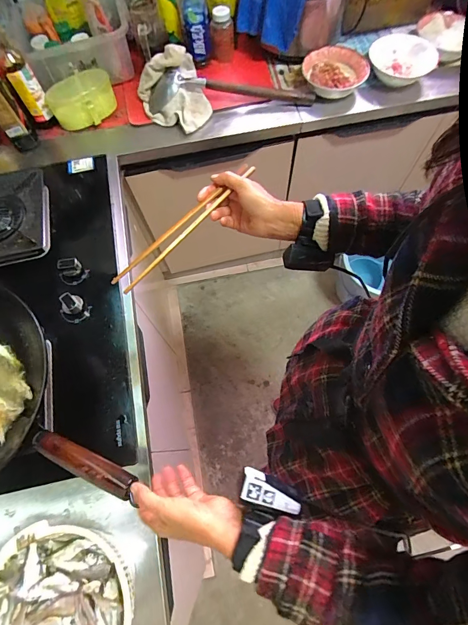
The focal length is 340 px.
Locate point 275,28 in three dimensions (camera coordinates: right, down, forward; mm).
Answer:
(102, -691, 827)

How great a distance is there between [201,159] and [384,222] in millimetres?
617

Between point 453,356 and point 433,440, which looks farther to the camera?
point 433,440

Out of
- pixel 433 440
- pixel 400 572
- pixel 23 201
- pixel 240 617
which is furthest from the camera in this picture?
pixel 240 617

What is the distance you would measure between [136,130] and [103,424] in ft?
2.352

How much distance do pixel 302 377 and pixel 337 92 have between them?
2.452 feet

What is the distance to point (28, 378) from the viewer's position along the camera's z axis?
0.588m

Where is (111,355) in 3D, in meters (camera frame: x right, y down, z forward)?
(-0.238, 0.084, 0.659)

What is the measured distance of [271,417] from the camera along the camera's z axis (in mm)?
1278

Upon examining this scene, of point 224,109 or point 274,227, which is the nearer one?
point 274,227

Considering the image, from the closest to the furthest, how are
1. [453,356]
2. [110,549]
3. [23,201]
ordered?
[453,356], [110,549], [23,201]

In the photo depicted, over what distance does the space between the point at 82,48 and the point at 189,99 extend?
0.270 meters

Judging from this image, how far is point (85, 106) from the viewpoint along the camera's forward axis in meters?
0.839

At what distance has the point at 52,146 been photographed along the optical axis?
864mm

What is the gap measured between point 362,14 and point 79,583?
4.277ft

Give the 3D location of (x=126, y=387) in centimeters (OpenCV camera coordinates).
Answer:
(-20.4, 14.3, 64.7)

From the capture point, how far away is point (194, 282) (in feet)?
4.813

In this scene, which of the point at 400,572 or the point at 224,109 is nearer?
the point at 400,572

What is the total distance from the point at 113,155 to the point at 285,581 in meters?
0.897

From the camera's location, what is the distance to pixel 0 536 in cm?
66.8

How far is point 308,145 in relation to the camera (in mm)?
1045

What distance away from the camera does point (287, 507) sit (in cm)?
35.4

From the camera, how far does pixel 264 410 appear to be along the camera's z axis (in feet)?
4.222
